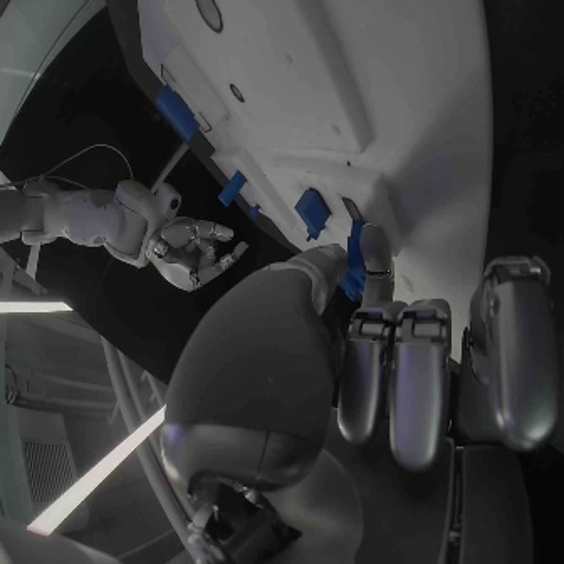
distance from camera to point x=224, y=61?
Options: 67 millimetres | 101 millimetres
101 millimetres

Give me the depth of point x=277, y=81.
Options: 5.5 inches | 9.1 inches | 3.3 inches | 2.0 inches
3.3 inches

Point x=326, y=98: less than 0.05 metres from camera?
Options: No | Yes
No

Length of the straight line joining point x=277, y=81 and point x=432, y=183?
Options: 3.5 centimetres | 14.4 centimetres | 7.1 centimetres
7.1 centimetres

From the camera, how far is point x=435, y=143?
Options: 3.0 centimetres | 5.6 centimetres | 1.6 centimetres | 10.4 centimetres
5.6 centimetres

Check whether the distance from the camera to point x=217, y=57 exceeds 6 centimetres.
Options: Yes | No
Yes

